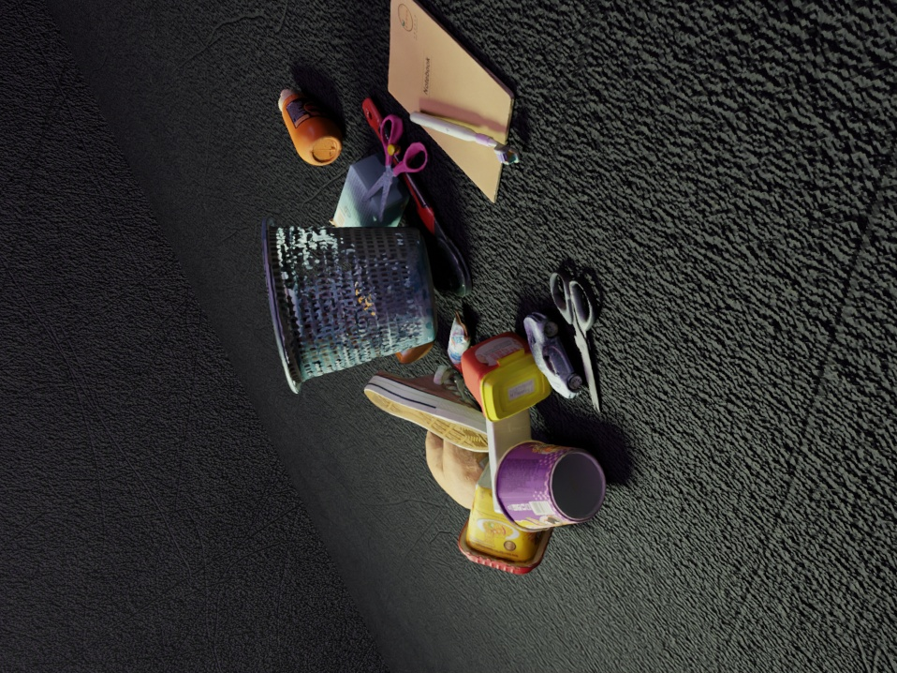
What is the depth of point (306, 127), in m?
1.187
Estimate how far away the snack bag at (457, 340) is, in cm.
115.1
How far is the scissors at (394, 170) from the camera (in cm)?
104.4
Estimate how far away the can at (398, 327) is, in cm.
127.7
